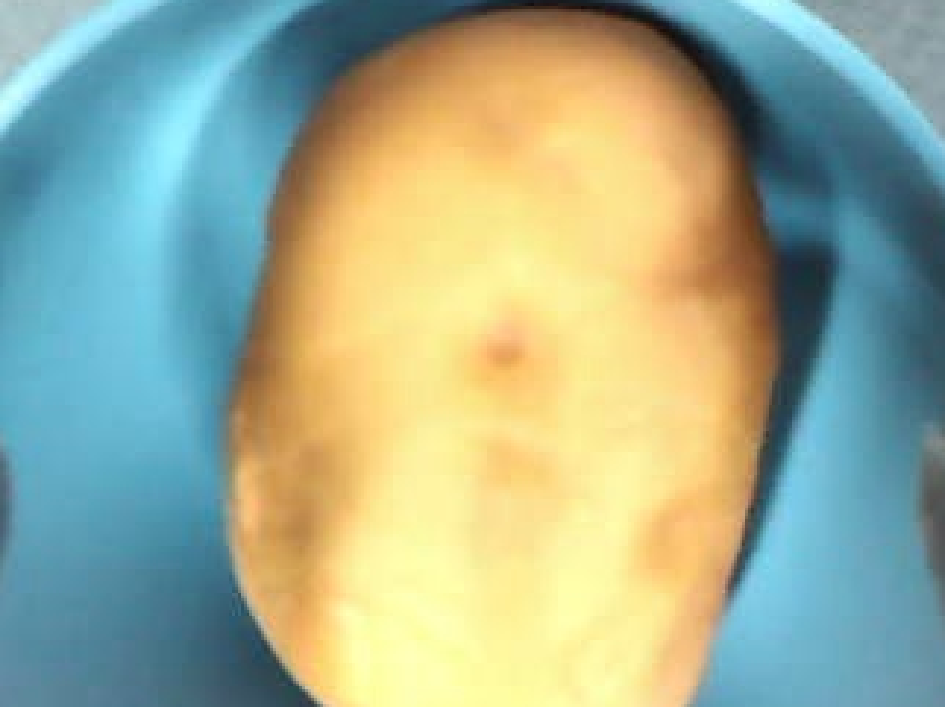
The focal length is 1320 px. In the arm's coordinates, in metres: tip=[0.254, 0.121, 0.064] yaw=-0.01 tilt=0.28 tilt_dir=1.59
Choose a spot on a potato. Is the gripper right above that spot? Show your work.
Potato: pixel (500, 394)
Spot straight below the gripper: (485, 467)
Gap right in the image ≈ 0.001 m
Gap up in the image ≈ 0.009 m
Image right, in the arm's axes = (cos(yaw), sin(yaw)) = (cos(-0.01), sin(-0.01)) = (1.000, -0.010)
Image up, in the arm's axes = (-sin(yaw), cos(yaw)) = (0.010, 1.000)
Move = gap right × image right + gap up × image up = 0.001 × (1.000, -0.010) + 0.009 × (0.010, 1.000) = (0.001, 0.009) m
New position = tip + move = (0.254, 0.121) + (0.001, 0.009) = (0.255, 0.130) m
Distance to move = √(0.001² + 0.009²) = 0.009 m
Lined up (within 0.02 m)? 0.009 < 0.02, so yes
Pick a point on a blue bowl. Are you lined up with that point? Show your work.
Blue bowl: pixel (80, 247)
Spot straight below the gripper: (485, 467)
Gap right in the image ≈ -0.047 m
Gap up in the image ≈ 0.020 m
Image right, in the arm's axes = (cos(yaw), sin(yaw)) = (cos(-0.01), sin(-0.01)) = (1.000, -0.010)
Image up, in the arm's axes = (-sin(yaw), cos(yaw)) = (0.010, 1.000)
Move = gap right × image right + gap up × image up = -0.047 × (1.000, -0.010) + 0.020 × (0.010, 1.000) = (-0.047, 0.020) m
New position = tip + move = (0.254, 0.121) + (-0.047, 0.020) = (0.207, 0.141) m
Distance to move = √((-0.047)² + 0.020²) = 0.051 m
Lined up (within 0.02 m)? 0.051 ≥ 0.02, so no
